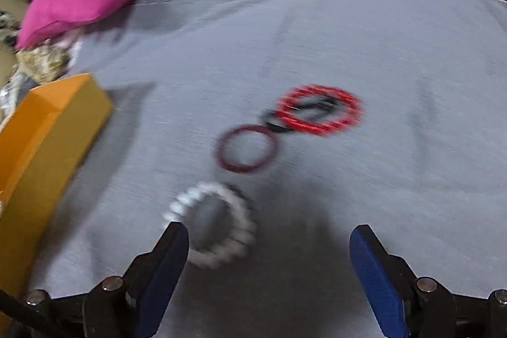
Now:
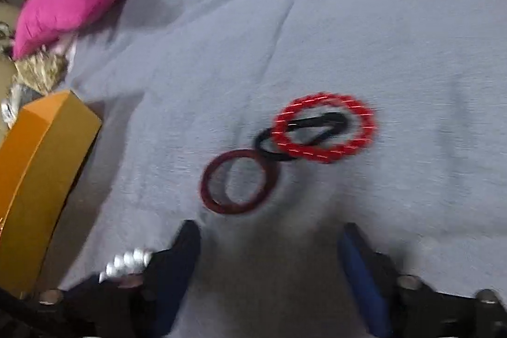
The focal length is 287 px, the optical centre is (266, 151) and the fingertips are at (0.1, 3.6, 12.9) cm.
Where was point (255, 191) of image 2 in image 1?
[262, 155]
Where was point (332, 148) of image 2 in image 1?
[326, 124]
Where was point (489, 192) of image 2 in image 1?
[450, 161]
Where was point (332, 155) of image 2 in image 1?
[326, 130]
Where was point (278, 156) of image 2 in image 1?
[281, 129]
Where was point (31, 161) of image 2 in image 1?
[43, 137]
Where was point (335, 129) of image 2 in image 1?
[328, 111]
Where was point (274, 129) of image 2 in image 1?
[278, 109]
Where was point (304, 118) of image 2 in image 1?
[303, 103]
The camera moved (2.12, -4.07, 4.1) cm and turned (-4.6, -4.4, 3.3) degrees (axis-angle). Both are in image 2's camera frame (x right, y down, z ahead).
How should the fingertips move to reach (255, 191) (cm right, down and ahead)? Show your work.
In image 1: (262, 155)
Lens distortion: small
With the camera's turn undone = (262, 155) rotated by (4.6, 4.4, -3.3) degrees = (284, 132)
Disparity in y = 132 − 191 = -59 px
Pixels from centre = 132 − 151 = -19 px
Depth = (focal length × move down − pixels from centre × move ahead) ÷ disparity = (287 × (-4.07) − (-19) × 4.1) ÷ (-59) = (-1168.09 − (-77.9)) ÷ (-59) = -1090.19 ÷ (-59) = 18.5 cm
Right of the camera = (x − centre x) × depth ÷ focal length = (255 − 266) × 18.5 ÷ 287 = -0.7 cm
Down from the camera = (y − centre y) × depth ÷ focal length = (191 − 151) × 18.5 ÷ 287 = 2.6 cm
From the fingertips = (right, down, depth) − fingertips = (-0.7, 2.6, 18.5) − (0.1, 3.6, 12.9) = (-0.8, -1.0, 5.6) cm
Between the fingers? no
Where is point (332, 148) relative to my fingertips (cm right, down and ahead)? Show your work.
In image 1: (326, 124)
Lens distortion: small
With the camera's turn undone = (326, 124) rotated by (4.6, 4.4, -3.3) degrees = (348, 96)
Disparity in y = 96 − 148 = -52 px
Pixels from centre = 96 − 151 = -55 px
Depth = (focal length × move down − pixels from centre × move ahead) ÷ disparity = (287 × (-4.07) − (-55) × 4.1) ÷ (-52) = (-1168.09 − (-225.5)) ÷ (-52) = -942.59 ÷ (-52) = 18.1 cm
Right of the camera = (x − centre x) × depth ÷ focal length = (332 − 266) × 18.1 ÷ 287 = 4.2 cm
Down from the camera = (y − centre y) × depth ÷ focal length = (148 − 151) × 18.1 ÷ 287 = -0.2 cm
From the fingertips = (right, down, depth) − fingertips = (4.2, -0.2, 18.1) − (0.1, 3.6, 12.9) = (4.1, -3.8, 5.2) cm
Between the fingers? no
